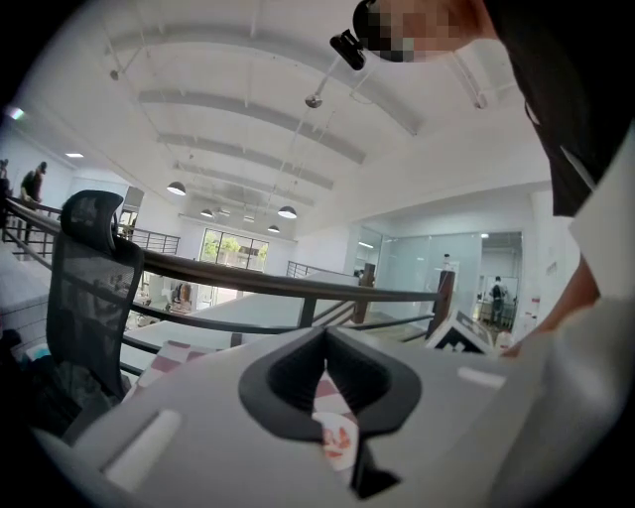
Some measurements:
[request] Given pixel (x=218, y=285) and pixel (x=289, y=126), return the one farther from the camera.
(A) pixel (x=289, y=126)
(B) pixel (x=218, y=285)
[reply] (A) pixel (x=289, y=126)
[request] How far does the camera sit from pixel (x=286, y=259)?
(A) 5.58m
(B) 2.88m
(C) 10.79m
(D) 20.87m
[reply] (A) 5.58m
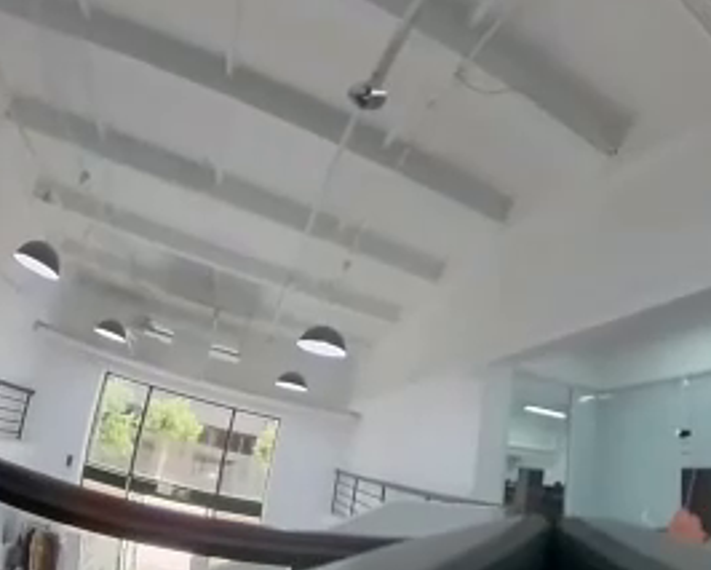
[request] Given pixel (x=626, y=127) and pixel (x=576, y=191), return the one farther from the camera.
(A) pixel (x=626, y=127)
(B) pixel (x=576, y=191)
[reply] (B) pixel (x=576, y=191)
[request] How far does the camera sit from pixel (x=212, y=57)?
(A) 6.49m
(B) 3.22m
(C) 4.57m
(D) 2.27m
[reply] (B) 3.22m
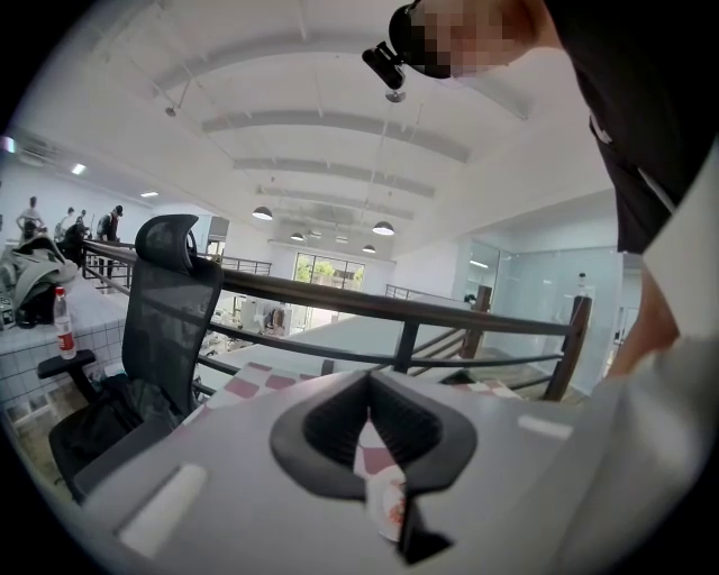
[request] Given pixel (x=467, y=142) and pixel (x=380, y=308), return the one farther from the camera.
(A) pixel (x=380, y=308)
(B) pixel (x=467, y=142)
[reply] (B) pixel (x=467, y=142)
[request] How far does the camera sit from pixel (x=473, y=299)?
(A) 3.38m
(B) 4.83m
(C) 6.91m
[reply] (A) 3.38m
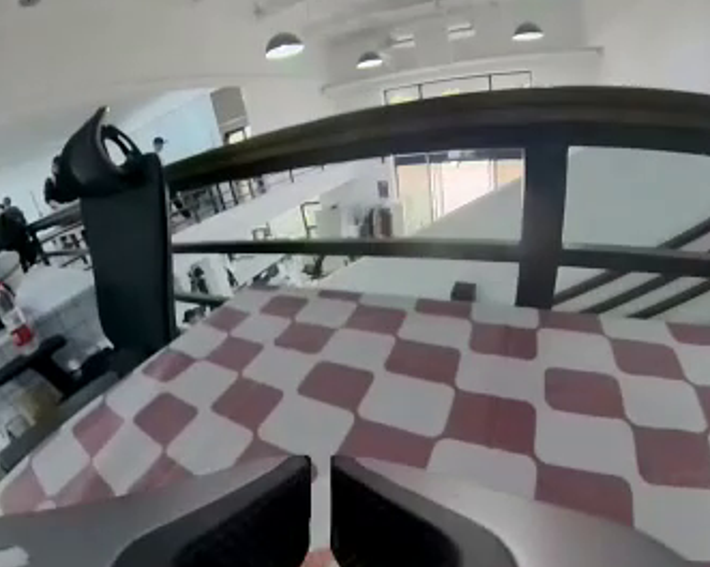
[request] Given pixel (x=97, y=39) and pixel (x=292, y=20), return the one farther from the camera.
(A) pixel (x=292, y=20)
(B) pixel (x=97, y=39)
[reply] (A) pixel (x=292, y=20)
[request] How far does the camera sit from pixel (x=121, y=74)?
(A) 0.70m
(B) 1.13m
(C) 2.97m
(D) 1.83m
[reply] (C) 2.97m
